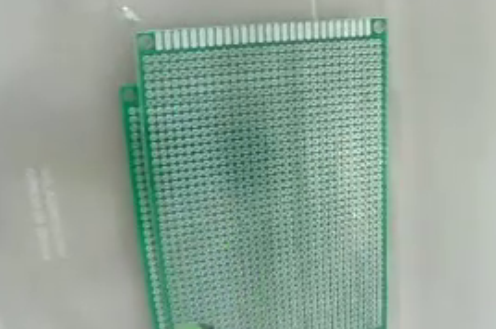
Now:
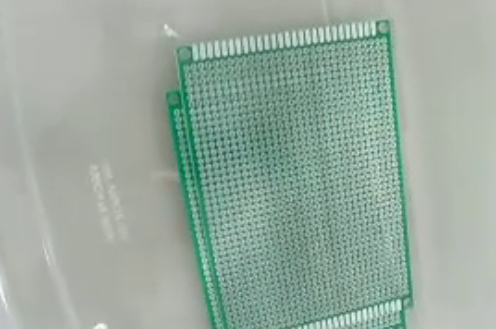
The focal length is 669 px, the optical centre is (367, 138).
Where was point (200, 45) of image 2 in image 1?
[165, 33]
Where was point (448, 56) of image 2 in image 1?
[445, 63]
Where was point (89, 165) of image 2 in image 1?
[26, 167]
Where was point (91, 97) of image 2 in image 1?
[32, 86]
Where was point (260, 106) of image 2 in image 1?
[230, 108]
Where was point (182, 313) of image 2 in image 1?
out of view
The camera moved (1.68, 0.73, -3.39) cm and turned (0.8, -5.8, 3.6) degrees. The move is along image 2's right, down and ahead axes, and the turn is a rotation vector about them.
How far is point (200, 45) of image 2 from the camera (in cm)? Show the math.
Same point in image 1: (165, 33)
Lens distortion: too large to triangulate
Estimated depth ≈ 22.7 cm
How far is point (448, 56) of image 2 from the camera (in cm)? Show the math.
Same point in image 1: (445, 63)
Lens distortion: small
Corrected for the turn = (445, 63) rotated by (-0.8, 5.8, -3.6) degrees = (510, 64)
Shift in x = 510 - 448 = 62 px
Pixels from centre = 510 - 367 = 143 px
Depth = (focal length × move right - pixels from centre × move ahead) / shift = (669 × 1.68 - 143 × (-3.39)) / 62 = (1123.92 - (-484.77)) / 62 = 1608.69 / 62 = 25.9 cm
